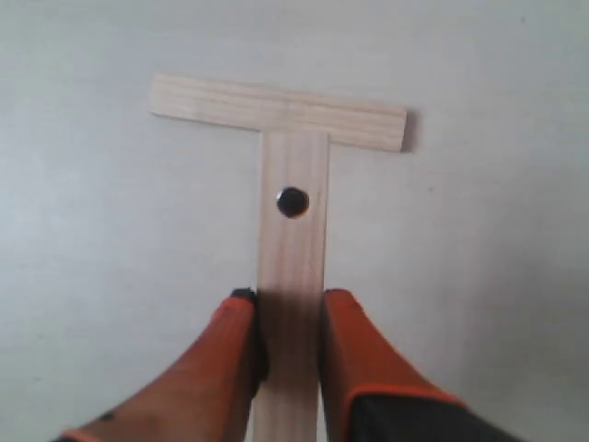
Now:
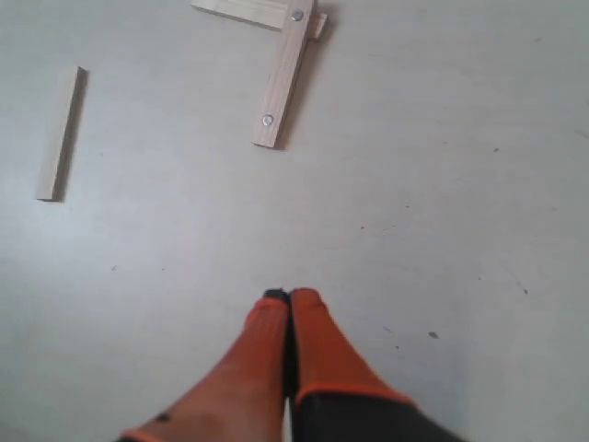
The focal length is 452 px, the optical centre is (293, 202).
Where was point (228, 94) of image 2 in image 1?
[242, 268]
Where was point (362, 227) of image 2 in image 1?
out of view
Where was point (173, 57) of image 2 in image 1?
[123, 198]
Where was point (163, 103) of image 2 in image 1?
[120, 285]
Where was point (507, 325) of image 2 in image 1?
out of view
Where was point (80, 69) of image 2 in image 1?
out of view
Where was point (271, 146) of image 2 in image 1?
hidden
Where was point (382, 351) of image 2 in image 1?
out of view
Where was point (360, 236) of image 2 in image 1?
out of view
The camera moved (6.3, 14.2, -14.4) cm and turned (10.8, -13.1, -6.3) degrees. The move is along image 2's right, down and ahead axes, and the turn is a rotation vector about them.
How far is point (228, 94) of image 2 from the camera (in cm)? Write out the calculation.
Same point in image 1: (242, 268)
Lens distortion: small
Corrected for the turn = (242, 268) rotated by (-10.8, 13.1, 6.3) degrees = (334, 358)
Shift in y = 358 − 94 = 264 px
Pixels from centre = 358 − 202 = 156 px
Depth = (focal length × move down − pixels from centre × move ahead) / shift = (452 × 14.2 − 156 × (-14.4)) / 264 = (6418.4 − (-2246.4)) / 264 = 8664.8 / 264 = 32.8 cm
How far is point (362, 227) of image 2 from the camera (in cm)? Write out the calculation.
Same point in image 1: out of view, so can't triangulate
Estimated depth ≈ 28.0 cm
